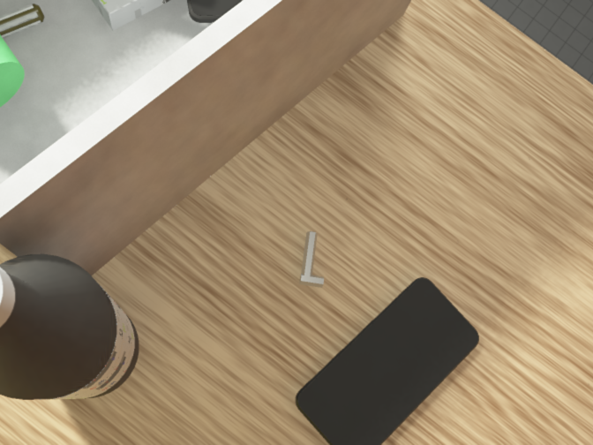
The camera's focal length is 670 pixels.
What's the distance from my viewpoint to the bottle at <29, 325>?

286mm

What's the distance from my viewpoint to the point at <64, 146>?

342mm

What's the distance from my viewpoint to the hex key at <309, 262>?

562mm

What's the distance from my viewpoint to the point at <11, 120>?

562mm

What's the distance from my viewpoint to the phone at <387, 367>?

549mm

